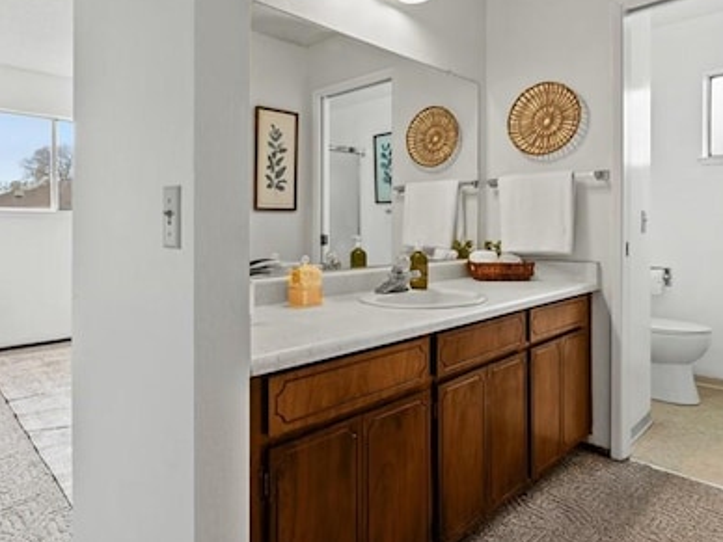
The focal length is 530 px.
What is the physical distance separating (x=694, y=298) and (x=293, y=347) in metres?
3.64

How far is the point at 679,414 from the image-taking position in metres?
3.35

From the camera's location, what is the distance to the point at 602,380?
273 centimetres

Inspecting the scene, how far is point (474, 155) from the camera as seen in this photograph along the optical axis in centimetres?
300

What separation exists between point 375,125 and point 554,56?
41.7 inches

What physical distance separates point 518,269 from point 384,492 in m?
1.60

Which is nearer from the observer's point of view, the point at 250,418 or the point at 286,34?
the point at 250,418

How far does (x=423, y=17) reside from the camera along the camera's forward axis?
102 inches

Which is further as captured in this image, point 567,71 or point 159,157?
point 567,71

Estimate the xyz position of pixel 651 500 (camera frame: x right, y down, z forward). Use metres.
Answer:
(1.14, 0.91, 2.30)

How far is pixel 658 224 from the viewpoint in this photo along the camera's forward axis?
13.3 feet

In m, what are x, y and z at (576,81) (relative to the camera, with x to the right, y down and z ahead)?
(1.05, -0.95, 2.73)

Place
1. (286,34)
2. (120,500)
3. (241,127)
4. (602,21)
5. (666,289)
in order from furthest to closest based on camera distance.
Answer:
(666,289) > (602,21) > (286,34) > (120,500) > (241,127)

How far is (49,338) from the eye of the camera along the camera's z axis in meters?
4.68

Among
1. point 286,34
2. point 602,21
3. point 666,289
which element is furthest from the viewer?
point 666,289

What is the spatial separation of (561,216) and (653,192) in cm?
177

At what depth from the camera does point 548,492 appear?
233 centimetres

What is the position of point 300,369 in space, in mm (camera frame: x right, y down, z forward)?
(-143, 223, 1211)

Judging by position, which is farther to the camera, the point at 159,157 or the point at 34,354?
the point at 34,354

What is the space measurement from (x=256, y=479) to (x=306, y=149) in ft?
4.62

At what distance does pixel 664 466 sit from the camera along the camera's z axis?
104 inches

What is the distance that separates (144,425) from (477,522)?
52.1 inches

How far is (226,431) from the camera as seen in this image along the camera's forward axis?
0.99m
